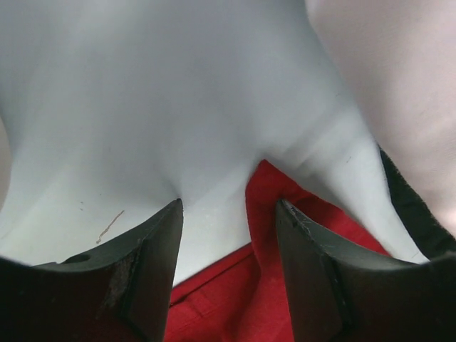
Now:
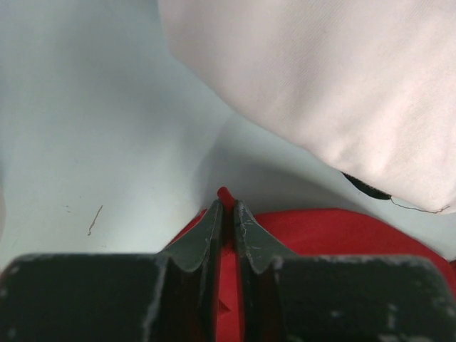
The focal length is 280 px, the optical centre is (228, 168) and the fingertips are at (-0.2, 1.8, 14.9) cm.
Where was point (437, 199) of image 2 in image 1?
out of view
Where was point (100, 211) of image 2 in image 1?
[118, 217]
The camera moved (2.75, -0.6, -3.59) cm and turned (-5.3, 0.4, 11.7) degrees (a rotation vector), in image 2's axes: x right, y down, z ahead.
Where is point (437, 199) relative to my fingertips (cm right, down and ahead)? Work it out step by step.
In image 1: out of view, so can't triangulate
Depth by eye ~ 13.8 cm
Right of the camera ~ 10.5 cm
Down from the camera ~ 1.6 cm
From the fingertips = (right, down, depth) - fingertips = (10.5, 1.6, 13.8) - (-0.2, 1.8, 14.9) = (10.7, -0.2, -1.1) cm
Is that point where the fingertips would close? no
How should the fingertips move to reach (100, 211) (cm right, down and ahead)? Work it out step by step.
In image 1: (118, 217)
Lens distortion: too large to triangulate
Depth by eye ~ 18.4 cm
Right of the camera = (x - centre x) * depth / focal length = (100 - 228) * 18.4 / 280 = -8.4 cm
Down from the camera = (y - centre y) * depth / focal length = (211 - 168) * 18.4 / 280 = 2.8 cm
From the fingertips = (right, down, depth) - fingertips = (-8.4, 2.8, 18.4) - (-0.2, 1.8, 14.9) = (-8.2, 1.0, 3.5) cm
Is that point where the fingertips would close? no
